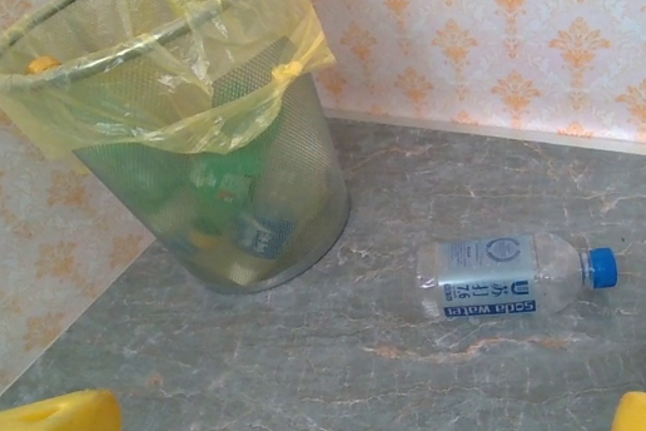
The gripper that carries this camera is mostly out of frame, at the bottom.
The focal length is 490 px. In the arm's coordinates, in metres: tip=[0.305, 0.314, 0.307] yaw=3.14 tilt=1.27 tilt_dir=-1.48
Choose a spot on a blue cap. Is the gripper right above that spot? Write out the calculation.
Blue cap: at (602, 257)
Going straight down, the gripper lands: below the image
Error right in the image ≈ 0.126 m
Error up in the image ≈ 0.223 m
Image right, in the arm's axes = (cos(yaw), sin(yaw)) = (cos(3.14), sin(3.14)) = (-1.000, 0.002)
Image up, in the arm's axes = (-sin(yaw), cos(yaw)) = (-0.002, -1.000)
Move = error right * image right + error up * image up = 0.126 * (-1.000, 0.002) + 0.223 * (-0.002, -1.000) = (-0.126, -0.223) m
New position = tip + move = (0.305, 0.314) + (-0.126, -0.223) = (0.179, 0.091) m
Distance to move = sqrt((-0.126)^2 + (-0.223)^2) = 0.256 m
Lined up (within 0.02 m)? 0.256 >= 0.02, so no
